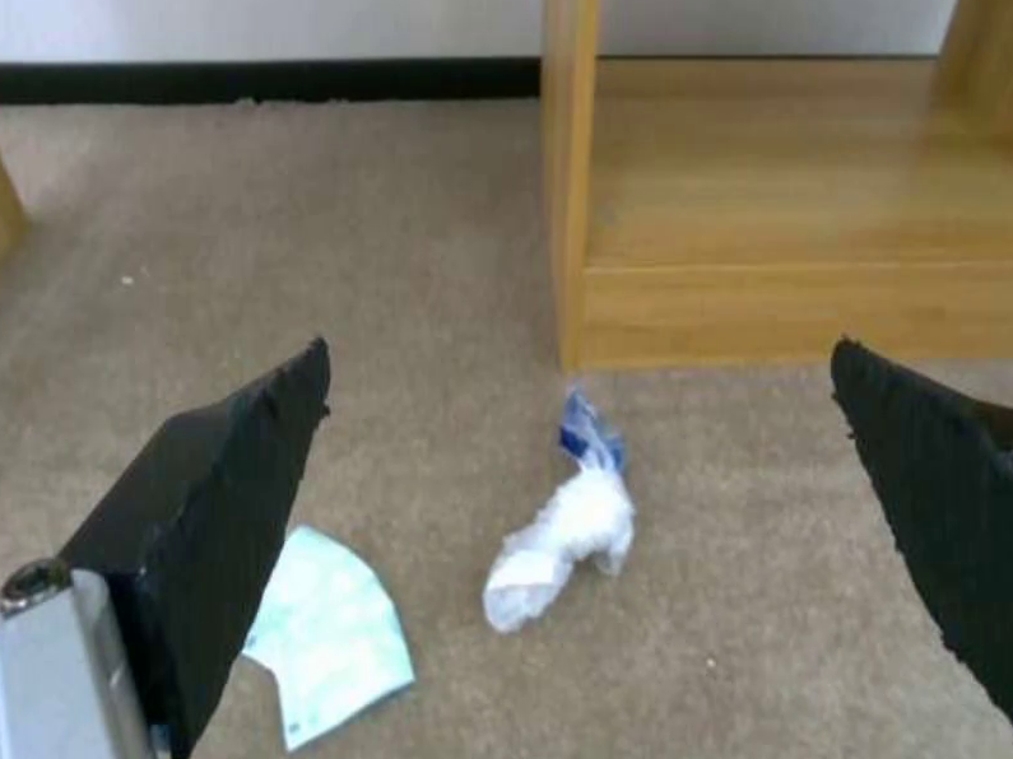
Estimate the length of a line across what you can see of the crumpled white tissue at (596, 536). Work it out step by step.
Physical span: about 7.2 cm
Edge pixels: (538, 511), (629, 551)
Span in the image = sqrt((629 - 538)^2 + (551 - 511)^2) = 99 px
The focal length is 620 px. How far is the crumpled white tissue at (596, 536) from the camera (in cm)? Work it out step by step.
Depth = focal length * physical span / span in the image = 620 * 7.2 / 99 = 45.1 cm
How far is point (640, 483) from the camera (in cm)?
51.8
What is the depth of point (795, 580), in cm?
46.1
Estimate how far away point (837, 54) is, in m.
0.959
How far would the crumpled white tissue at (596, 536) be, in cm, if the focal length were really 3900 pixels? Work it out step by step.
Depth = focal length * physical span / span in the image = 3900 * 7.2 / 99 = 283.6 cm
